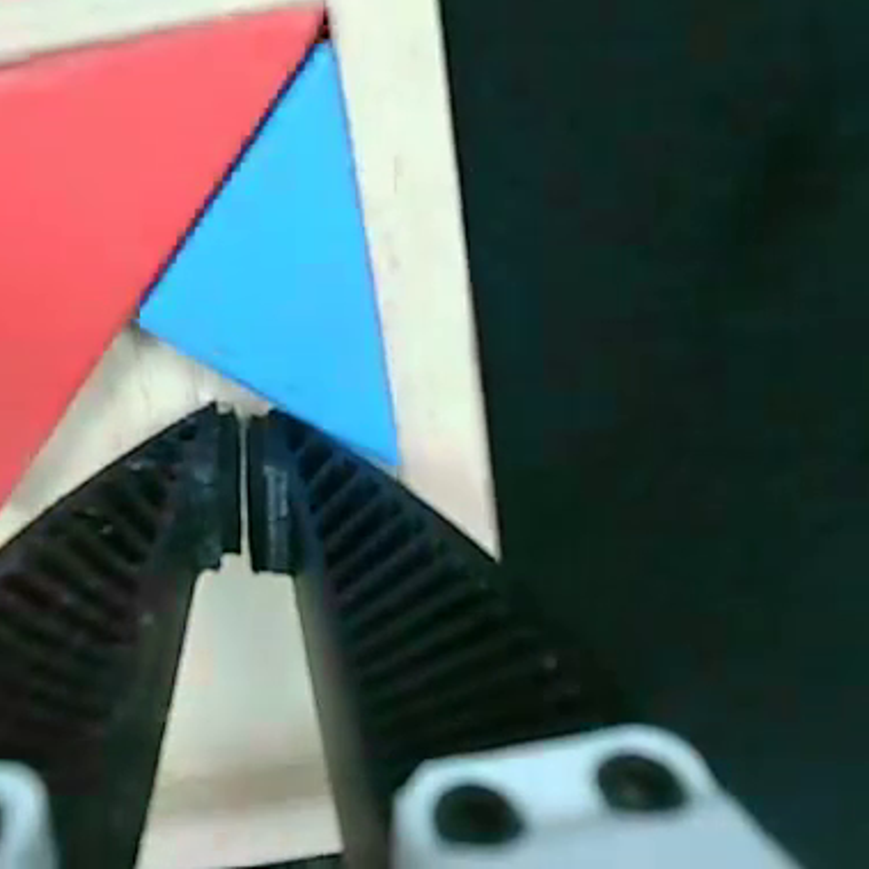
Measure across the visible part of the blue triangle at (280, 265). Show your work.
True size ≈ 2.4 cm
Edges: (156, 285), (366, 252)
Apparent size = √((366 - 156)² + (285 - 252)²) = 213 px
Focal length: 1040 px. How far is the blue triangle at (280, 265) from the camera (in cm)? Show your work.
Depth = focal length · true size / apparent size = 1040 · 2.4 / 213 = 11.7 cm
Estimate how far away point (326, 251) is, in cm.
11.8
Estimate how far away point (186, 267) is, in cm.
11.6
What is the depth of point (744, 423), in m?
0.139
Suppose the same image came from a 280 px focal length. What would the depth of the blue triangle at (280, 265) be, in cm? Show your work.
Depth = focal length · true size / apparent size = 280 · 2.4 / 213 = 3.2 cm
